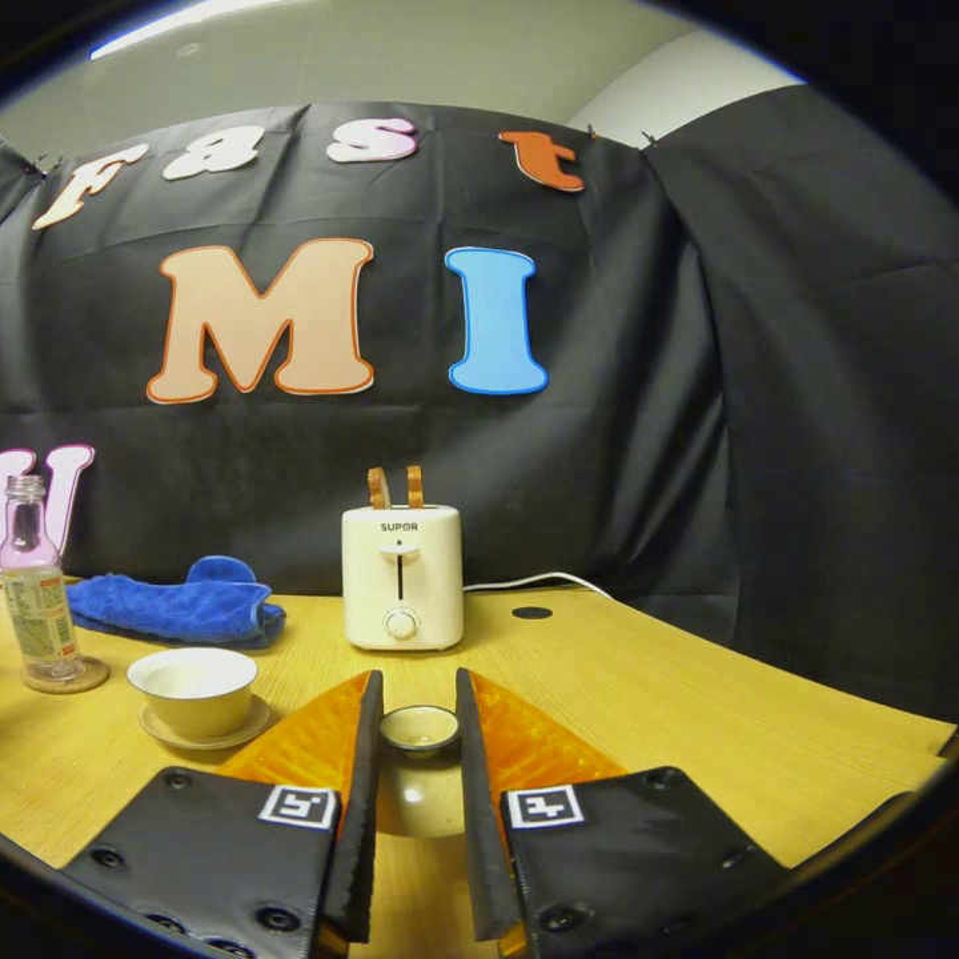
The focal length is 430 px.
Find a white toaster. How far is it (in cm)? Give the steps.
Location: (404, 597)
Opposite edges: (343, 580), (461, 577)
Apparent span = √((461 - 343)² + (580 - 577)²) = 118 px
Real span ≈ 12.5 cm
Depth = focal length × real span / apparent span = 430 × 12.5 / 118 = 45.6 cm
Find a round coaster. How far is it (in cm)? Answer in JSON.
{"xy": [96, 670], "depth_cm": 27.9}
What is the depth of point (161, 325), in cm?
59.9
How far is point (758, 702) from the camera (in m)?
0.21
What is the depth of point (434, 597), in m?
0.42
